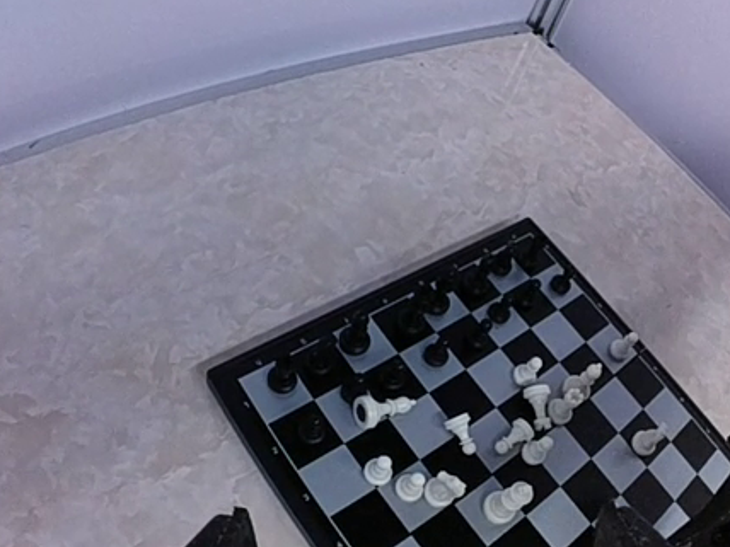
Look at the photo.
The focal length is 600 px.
true distance the surface at (98, 40) to the surface at (98, 264): 8 inches
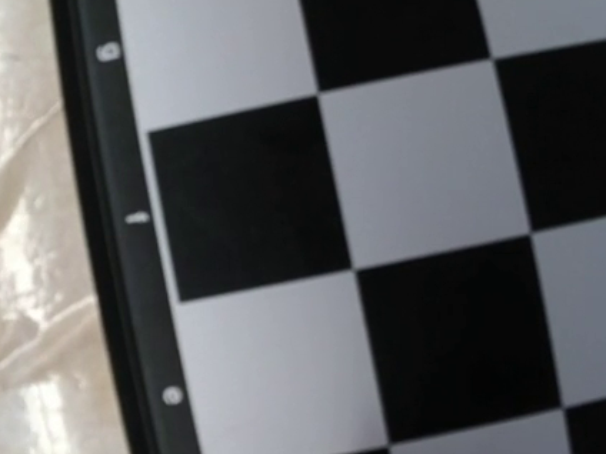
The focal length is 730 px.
true distance the surface at (382, 100) to the surface at (340, 373): 2 inches
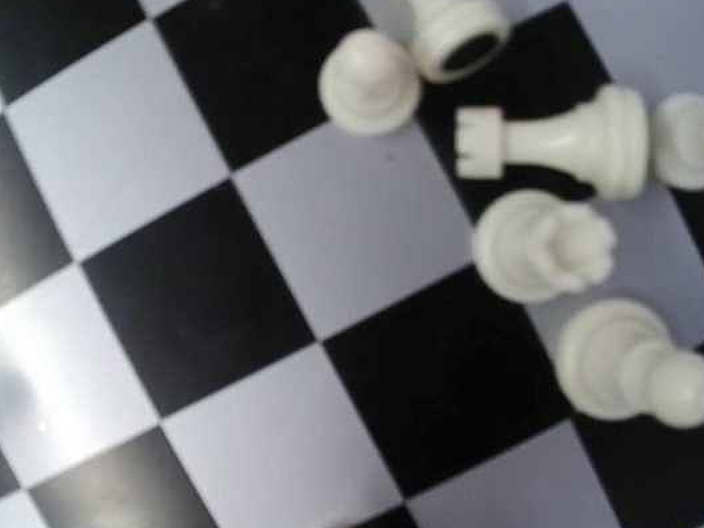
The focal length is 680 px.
true distance the surface at (174, 399) to the surface at (566, 224): 3 inches
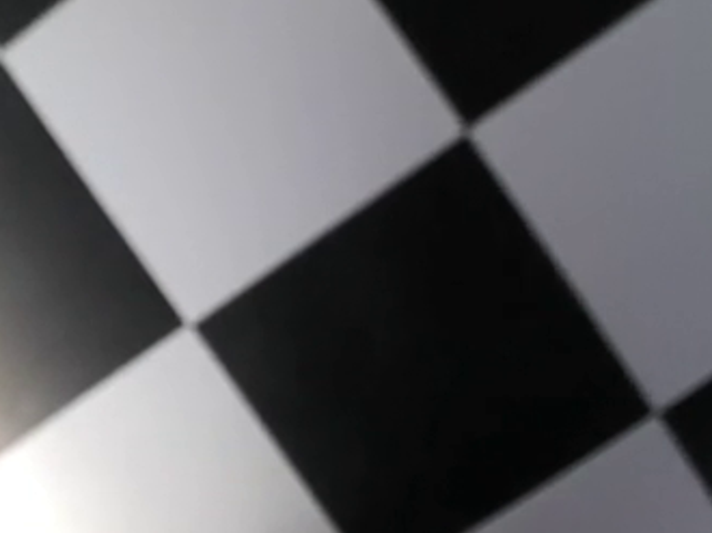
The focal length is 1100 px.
true distance the surface at (607, 411) to the surface at (57, 324): 2 inches
